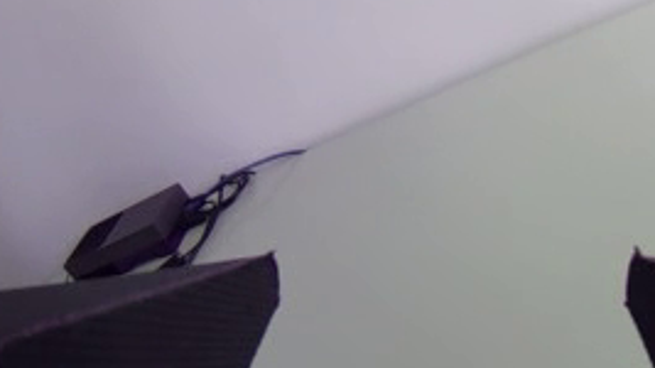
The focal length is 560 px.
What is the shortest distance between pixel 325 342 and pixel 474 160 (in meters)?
0.25

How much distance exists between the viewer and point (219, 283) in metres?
0.09

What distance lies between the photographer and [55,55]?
2.725 feet

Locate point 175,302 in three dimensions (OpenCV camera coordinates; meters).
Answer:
(-0.023, 0.018, 0.080)

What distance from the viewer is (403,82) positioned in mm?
776

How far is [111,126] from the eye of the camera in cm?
88.6

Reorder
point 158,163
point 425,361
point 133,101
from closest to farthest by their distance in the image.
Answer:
1. point 425,361
2. point 133,101
3. point 158,163

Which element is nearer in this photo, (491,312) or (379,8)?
(491,312)

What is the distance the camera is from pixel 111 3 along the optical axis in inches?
30.32

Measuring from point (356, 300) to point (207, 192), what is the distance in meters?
0.43

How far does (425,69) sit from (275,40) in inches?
8.51

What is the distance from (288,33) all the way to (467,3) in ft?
0.82

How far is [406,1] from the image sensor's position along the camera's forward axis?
711 millimetres

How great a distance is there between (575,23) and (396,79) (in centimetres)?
26.6

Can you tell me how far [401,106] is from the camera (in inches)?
31.33

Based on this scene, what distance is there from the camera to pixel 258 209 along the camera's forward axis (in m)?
0.77

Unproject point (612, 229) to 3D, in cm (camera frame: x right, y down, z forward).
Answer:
(21.5, 3.9, 38.6)

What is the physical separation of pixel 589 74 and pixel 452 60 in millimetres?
213

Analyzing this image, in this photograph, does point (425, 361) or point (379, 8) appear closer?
point (425, 361)

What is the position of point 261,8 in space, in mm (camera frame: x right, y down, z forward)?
(-98, -238, 745)

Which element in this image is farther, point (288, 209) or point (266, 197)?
point (266, 197)

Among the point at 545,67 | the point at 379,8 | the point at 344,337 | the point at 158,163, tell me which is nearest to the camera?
the point at 344,337

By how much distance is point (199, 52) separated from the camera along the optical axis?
79.4 cm
